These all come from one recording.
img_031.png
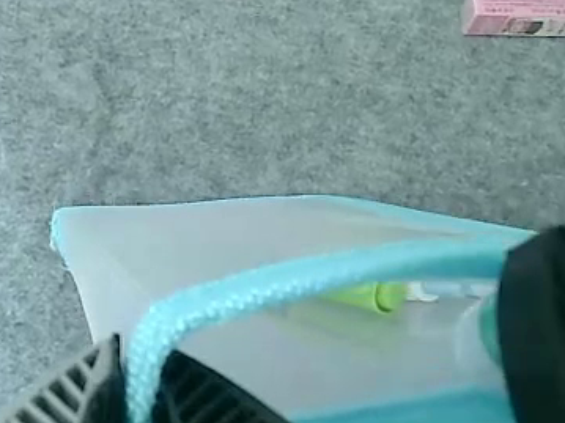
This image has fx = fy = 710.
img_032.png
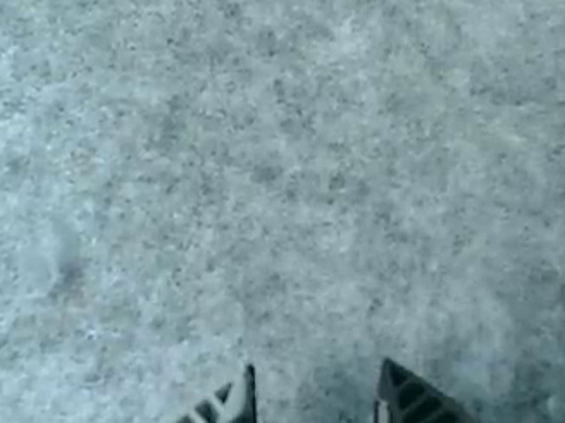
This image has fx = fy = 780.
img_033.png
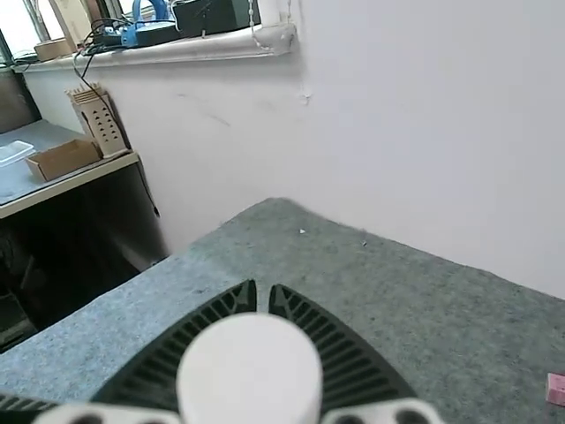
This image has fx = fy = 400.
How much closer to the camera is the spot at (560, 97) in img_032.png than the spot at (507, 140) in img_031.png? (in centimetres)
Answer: 18.8 centimetres
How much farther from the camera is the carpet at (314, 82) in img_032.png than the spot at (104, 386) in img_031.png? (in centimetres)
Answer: 5.2 centimetres
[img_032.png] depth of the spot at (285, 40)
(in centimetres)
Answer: 16.9 centimetres
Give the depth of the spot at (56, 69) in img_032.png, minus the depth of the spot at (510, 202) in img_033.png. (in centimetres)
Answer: -27.0 centimetres
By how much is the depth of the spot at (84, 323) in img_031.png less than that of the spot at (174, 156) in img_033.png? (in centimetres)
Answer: 79.3 centimetres
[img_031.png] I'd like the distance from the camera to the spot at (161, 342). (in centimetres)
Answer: 11.8 centimetres
